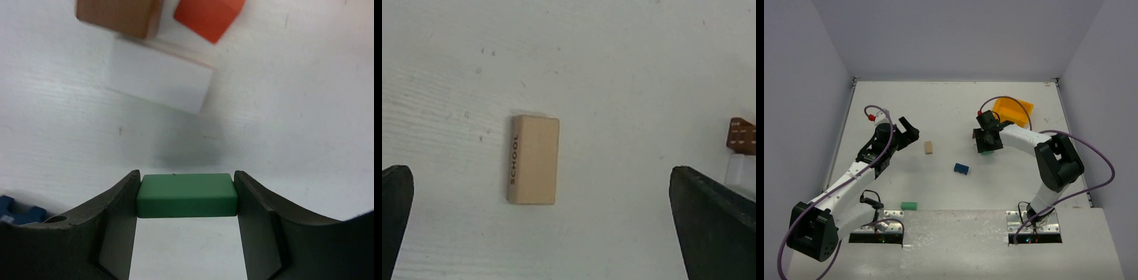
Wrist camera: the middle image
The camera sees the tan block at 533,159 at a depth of 28.9 cm.
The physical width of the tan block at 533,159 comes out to 3.3 cm.
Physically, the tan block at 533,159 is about 6.0 cm in length.
